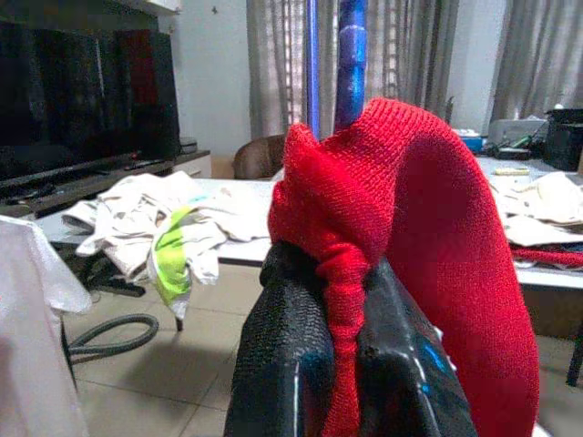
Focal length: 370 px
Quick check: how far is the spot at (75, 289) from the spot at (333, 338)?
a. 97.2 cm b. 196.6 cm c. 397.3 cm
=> a
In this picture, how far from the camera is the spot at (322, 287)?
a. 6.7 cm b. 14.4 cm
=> a
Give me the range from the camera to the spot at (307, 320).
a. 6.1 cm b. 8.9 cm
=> a
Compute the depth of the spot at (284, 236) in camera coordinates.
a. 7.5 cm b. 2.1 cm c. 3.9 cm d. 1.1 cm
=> a
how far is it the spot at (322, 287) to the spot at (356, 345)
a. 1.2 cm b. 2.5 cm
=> a
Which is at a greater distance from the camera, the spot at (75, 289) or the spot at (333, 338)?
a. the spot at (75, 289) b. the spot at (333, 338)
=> a
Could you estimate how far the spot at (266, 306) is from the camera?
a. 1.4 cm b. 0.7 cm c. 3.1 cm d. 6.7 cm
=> d
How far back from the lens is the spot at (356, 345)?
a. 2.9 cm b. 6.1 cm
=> b
